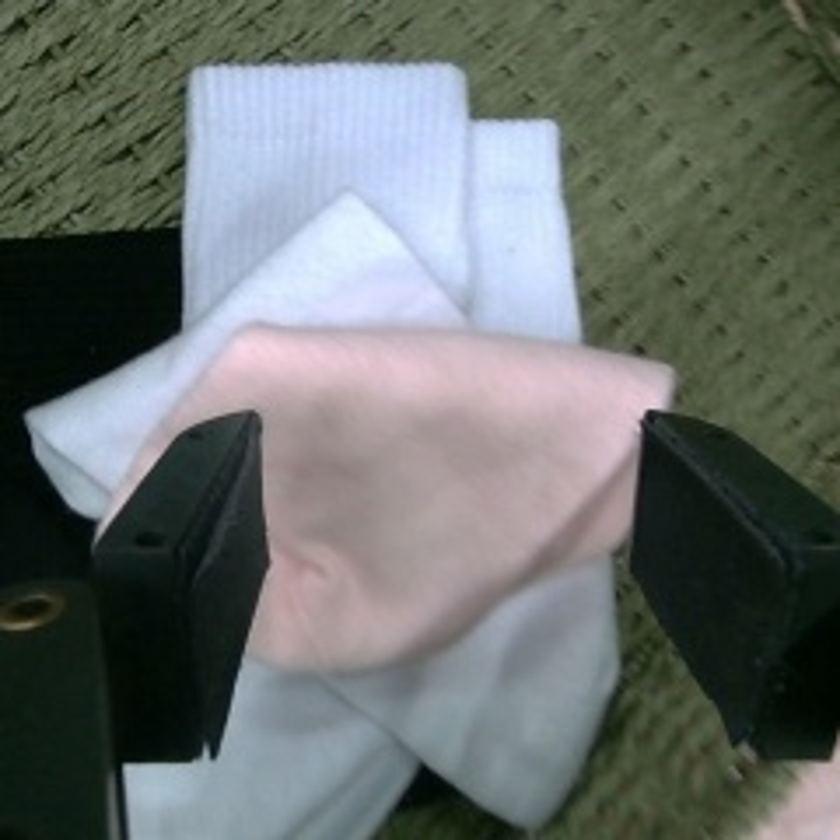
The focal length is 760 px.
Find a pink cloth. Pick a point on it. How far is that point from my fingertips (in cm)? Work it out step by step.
Where the fingertips would meet: at (443, 470), depth: about 11.4 cm
Pink cloth: at (453, 439), depth: about 14.7 cm
Ahead = object depth - fingertip depth = 14.7 - 11.4 = 3.3 cm
Right of the fingertips: about 0.5 cm
Down from the fingertips: about -0.4 cm
Straight-line distance = sqrt(ahead^2 + right^2 + down^2) = sqrt(3.3^2 + 0.5^2 + (-0.4)^2) = 3.4 cm
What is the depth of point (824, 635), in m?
0.070
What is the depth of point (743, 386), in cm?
22.1
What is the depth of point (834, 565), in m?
0.068
